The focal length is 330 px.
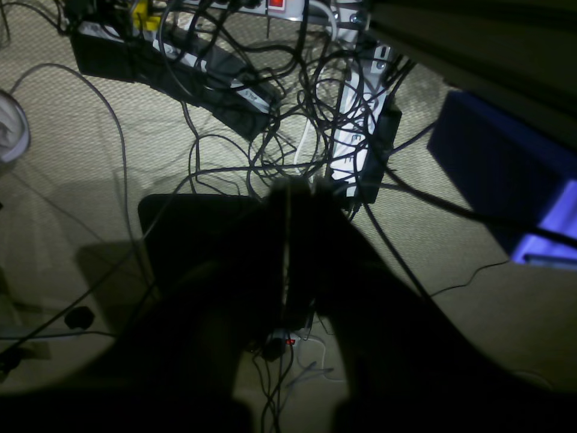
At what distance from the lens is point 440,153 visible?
0.656 ft

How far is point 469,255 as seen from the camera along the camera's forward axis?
98.4cm

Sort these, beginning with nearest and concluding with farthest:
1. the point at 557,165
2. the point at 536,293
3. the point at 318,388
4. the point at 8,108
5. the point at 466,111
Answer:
1. the point at 557,165
2. the point at 466,111
3. the point at 8,108
4. the point at 536,293
5. the point at 318,388

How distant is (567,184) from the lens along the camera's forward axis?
107 mm

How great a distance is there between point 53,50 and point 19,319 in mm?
920

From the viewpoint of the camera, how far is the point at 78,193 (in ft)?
2.703

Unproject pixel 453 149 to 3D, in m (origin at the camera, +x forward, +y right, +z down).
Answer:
(0.186, 0.096, -0.039)

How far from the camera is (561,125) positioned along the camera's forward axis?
0.127 meters

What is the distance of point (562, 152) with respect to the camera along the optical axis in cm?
12.3

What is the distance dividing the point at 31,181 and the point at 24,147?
4.17 inches

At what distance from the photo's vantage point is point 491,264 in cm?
100.0

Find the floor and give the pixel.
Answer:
[541, 319]

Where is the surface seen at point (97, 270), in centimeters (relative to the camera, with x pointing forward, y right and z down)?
(96.8, -55.6, 15.7)

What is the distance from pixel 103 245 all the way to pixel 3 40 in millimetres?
500

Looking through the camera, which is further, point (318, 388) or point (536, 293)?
point (318, 388)

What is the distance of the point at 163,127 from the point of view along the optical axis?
2.354 ft

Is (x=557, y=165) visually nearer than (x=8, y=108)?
Yes

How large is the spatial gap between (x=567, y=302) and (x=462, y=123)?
128.1 centimetres
